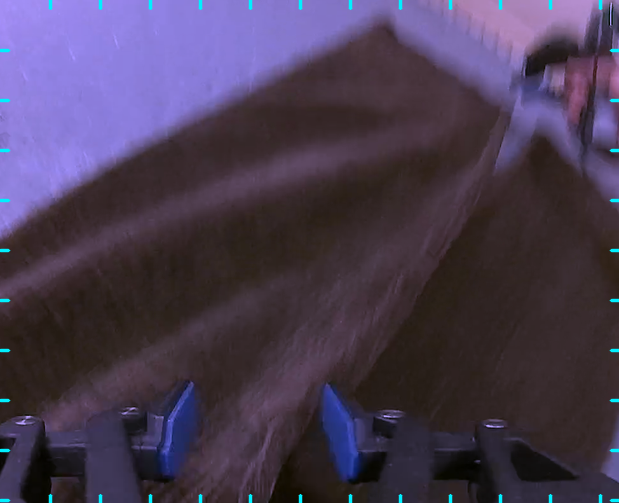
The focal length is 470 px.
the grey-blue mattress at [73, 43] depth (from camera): 0.413 m
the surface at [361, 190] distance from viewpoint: 0.368 m
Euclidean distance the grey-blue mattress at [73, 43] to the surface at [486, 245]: 0.454 m
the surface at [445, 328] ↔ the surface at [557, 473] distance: 0.258 m
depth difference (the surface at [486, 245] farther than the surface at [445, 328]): 0.083 m
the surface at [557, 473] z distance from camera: 0.079 m
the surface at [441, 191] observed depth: 0.422 m
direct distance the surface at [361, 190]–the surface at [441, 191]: 0.097 m
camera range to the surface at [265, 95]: 0.425 m
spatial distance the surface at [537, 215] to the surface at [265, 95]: 0.319 m
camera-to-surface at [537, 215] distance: 0.486 m
